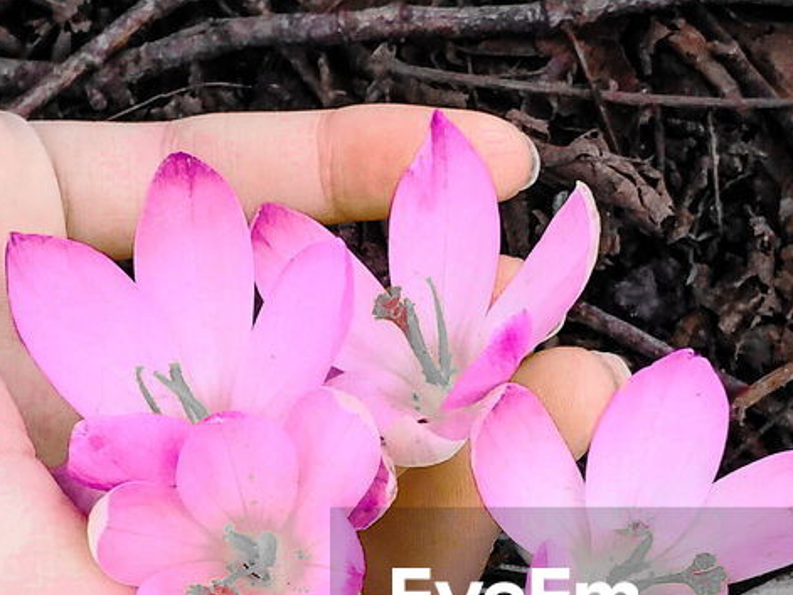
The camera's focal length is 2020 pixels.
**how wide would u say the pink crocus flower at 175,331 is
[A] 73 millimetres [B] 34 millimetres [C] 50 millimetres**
[C]

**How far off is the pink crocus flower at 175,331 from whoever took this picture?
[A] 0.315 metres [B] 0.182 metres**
[A]

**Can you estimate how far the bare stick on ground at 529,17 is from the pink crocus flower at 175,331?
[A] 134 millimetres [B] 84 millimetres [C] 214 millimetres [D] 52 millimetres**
[A]

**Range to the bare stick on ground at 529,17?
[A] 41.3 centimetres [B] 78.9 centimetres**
[A]

